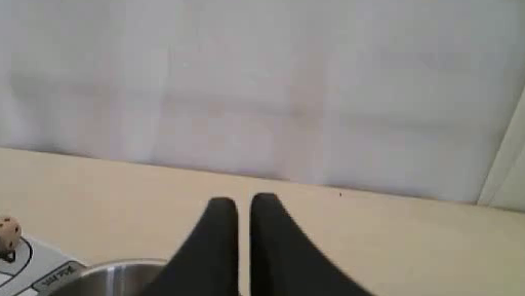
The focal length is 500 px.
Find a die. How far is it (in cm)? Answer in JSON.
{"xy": [2, 231], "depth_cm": 50.1}
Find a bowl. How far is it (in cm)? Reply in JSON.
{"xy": [99, 289], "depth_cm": 43.3}
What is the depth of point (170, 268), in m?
0.083
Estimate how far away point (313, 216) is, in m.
0.648
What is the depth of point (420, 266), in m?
0.566
